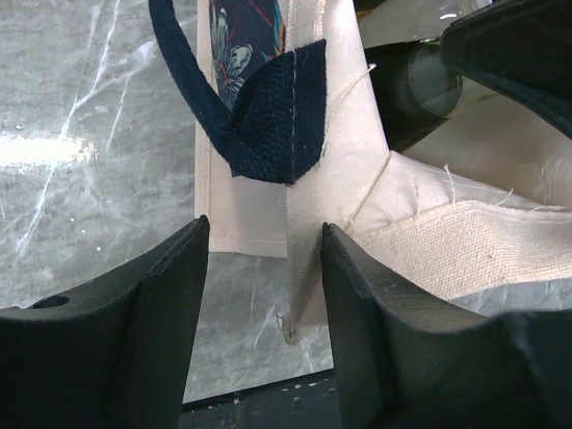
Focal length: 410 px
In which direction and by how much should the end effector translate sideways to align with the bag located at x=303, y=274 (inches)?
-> 0.5 inches right
